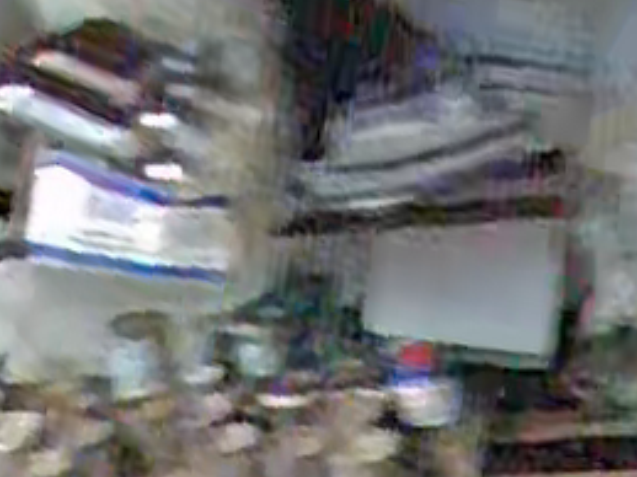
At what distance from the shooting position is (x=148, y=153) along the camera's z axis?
149.2 centimetres

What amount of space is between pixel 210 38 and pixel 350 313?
1.346 ft

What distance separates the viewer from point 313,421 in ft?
5.592

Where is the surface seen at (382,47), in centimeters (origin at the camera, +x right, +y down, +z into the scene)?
(5.6, -16.6, 136.2)

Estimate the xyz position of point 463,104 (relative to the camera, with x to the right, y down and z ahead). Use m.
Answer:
(0.139, -0.129, 1.494)

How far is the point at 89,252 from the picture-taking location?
62.52 inches

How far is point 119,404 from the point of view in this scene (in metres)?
1.830

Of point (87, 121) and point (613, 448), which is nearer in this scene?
point (87, 121)

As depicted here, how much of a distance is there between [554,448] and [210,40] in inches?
25.22

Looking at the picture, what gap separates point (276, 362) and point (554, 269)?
41.0 cm

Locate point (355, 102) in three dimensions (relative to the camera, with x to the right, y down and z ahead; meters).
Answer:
(0.034, -0.126, 1.441)

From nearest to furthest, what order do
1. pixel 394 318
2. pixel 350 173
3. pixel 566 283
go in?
pixel 350 173 < pixel 566 283 < pixel 394 318

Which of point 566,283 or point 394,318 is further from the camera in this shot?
point 394,318

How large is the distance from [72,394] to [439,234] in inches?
19.82

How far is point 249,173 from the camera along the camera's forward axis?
5.281ft

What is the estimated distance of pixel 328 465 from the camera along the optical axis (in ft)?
5.552

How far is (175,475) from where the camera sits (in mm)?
1758

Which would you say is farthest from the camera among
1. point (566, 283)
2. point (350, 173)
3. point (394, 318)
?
point (394, 318)

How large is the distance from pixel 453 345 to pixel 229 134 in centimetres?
37.7

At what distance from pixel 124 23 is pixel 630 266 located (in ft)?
1.888

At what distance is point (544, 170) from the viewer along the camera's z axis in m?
1.513

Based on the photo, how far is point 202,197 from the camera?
4.808ft
